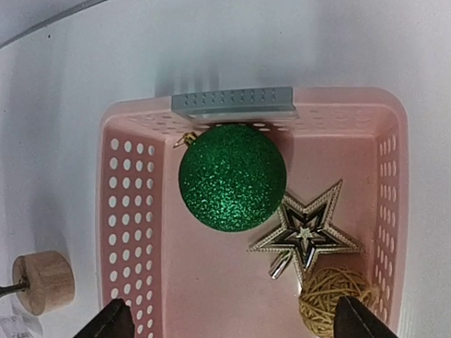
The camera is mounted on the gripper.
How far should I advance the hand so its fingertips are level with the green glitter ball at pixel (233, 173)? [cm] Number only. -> 11.8
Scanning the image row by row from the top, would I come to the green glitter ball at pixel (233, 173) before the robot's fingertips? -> Yes
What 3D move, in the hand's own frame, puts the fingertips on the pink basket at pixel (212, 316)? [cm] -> 2.0 left, 16.3 down, 11.3 forward
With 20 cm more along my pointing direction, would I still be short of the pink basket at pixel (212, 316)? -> No
